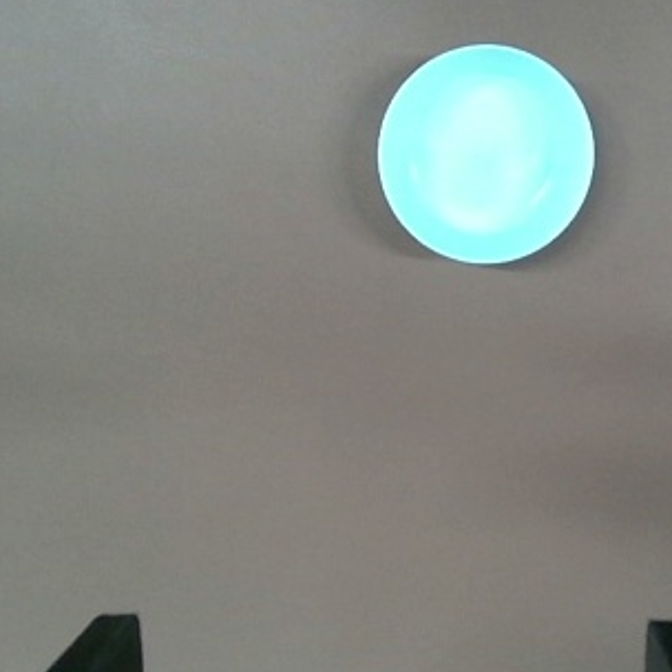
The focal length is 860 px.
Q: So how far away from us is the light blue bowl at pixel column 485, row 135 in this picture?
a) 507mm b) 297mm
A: a
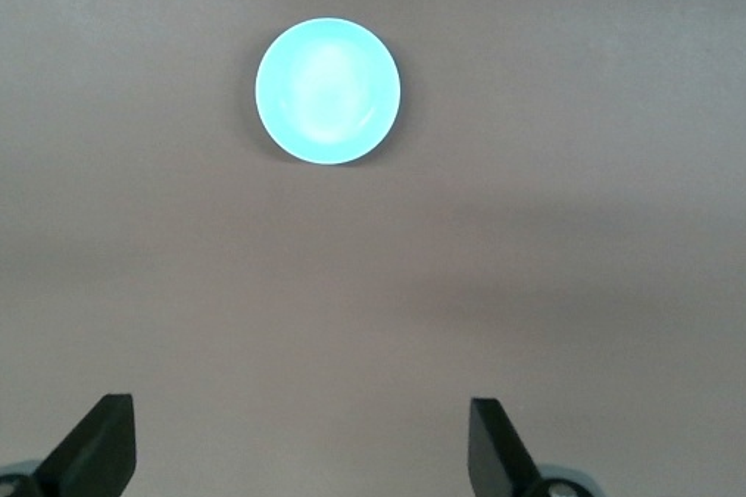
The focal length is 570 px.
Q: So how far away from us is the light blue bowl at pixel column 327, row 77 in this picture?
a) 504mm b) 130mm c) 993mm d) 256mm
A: a
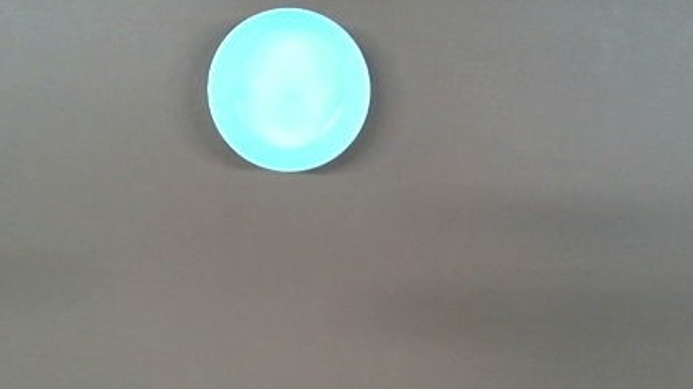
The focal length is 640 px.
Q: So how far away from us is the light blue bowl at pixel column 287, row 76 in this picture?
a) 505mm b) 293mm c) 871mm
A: a
